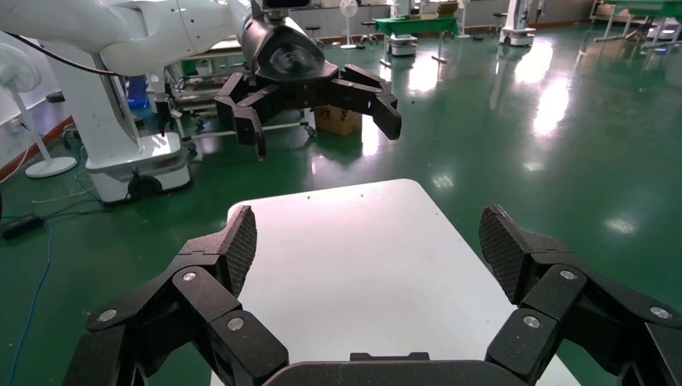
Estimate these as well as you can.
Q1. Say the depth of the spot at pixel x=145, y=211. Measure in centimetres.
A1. 209.4 cm

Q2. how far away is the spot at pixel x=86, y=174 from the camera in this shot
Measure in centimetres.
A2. 251.5 cm

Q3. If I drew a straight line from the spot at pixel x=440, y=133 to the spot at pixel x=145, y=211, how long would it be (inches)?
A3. 88.8 in

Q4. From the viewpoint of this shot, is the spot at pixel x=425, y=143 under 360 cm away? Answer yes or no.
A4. yes

